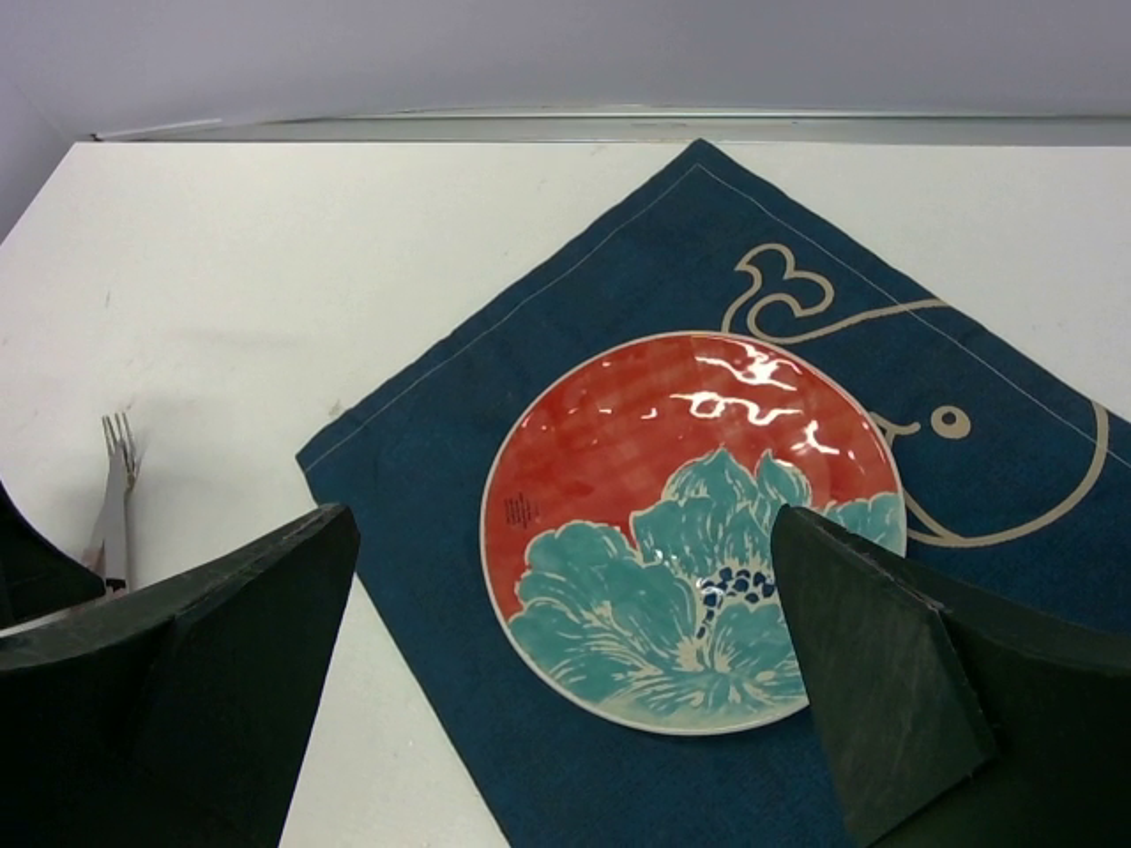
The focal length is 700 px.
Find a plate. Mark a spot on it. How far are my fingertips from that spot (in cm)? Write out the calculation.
Where the fingertips would meet: pixel (559, 519), depth ≈ 14.9 cm
Plate: pixel (638, 484), depth ≈ 38.7 cm
Forward = object depth - fingertip depth = 38.7 - 14.9 = 23.8 cm
Right of the fingertips ≈ 4.4 cm
Down from the fingertips ≈ 1.4 cm
Total distance = √(forward² + right² + down²) = √(23.8² + 4.4² + 1.4²) = 24.2 cm
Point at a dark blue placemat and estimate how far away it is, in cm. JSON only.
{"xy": [1015, 469], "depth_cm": 34.6}
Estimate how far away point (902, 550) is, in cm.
31.8
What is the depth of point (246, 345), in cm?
53.5
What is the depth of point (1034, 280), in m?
0.391
